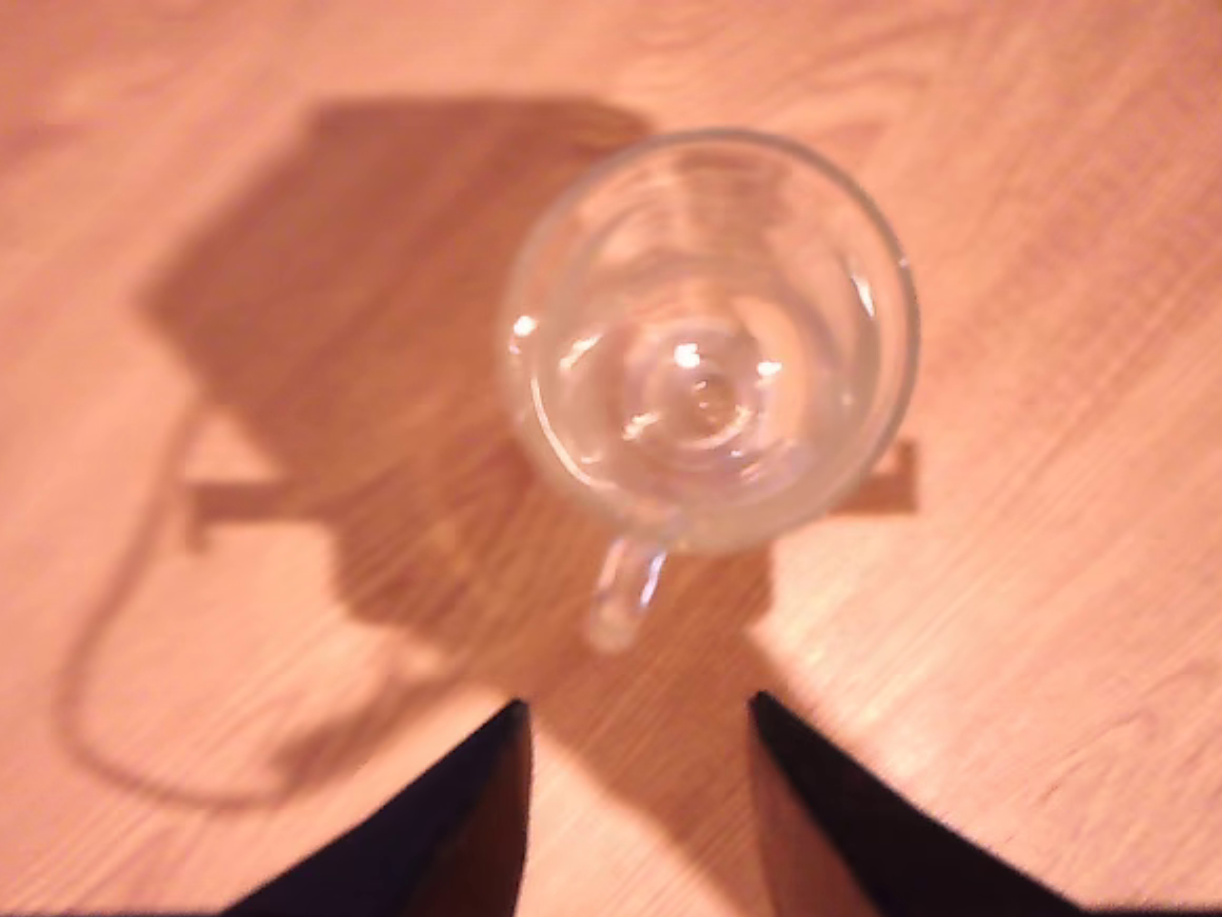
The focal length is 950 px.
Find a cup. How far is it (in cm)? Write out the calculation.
Position in the image: (708, 325)
Opposite edges: (533, 459), (883, 221)
Size in the image = sqrt((883 - 533)**2 + (459 - 221)**2) = 423 px
Actual size ~ 11.2 cm
Distance = focal length * actual size / size in the image = 950 * 11.2 / 423 = 25.2 cm
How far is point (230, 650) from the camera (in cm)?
26.9
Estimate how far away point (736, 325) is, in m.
0.253
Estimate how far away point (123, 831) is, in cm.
27.3
